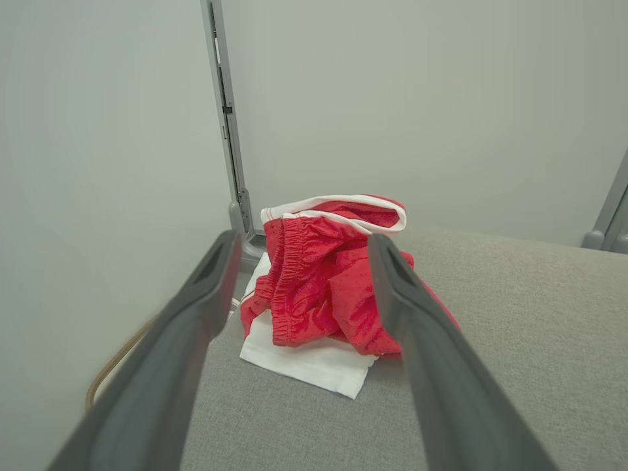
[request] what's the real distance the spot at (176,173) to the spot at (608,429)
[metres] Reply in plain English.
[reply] Going straight from the spot at (176,173) to the spot at (608,429) covers 0.734 m.
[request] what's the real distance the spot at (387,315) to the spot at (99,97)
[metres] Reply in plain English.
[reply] Going straight from the spot at (387,315) to the spot at (99,97) covers 0.569 m.
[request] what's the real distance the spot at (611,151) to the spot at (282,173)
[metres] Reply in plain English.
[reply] Going straight from the spot at (611,151) to the spot at (282,173) covers 0.783 m.
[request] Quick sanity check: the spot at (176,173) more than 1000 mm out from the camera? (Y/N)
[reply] N
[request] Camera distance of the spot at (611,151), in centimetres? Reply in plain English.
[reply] Relative to the camera, the spot at (611,151) sits at a depth of 69.4 cm.
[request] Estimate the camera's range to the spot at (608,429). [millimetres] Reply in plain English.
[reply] The depth of the spot at (608,429) is 267 mm.
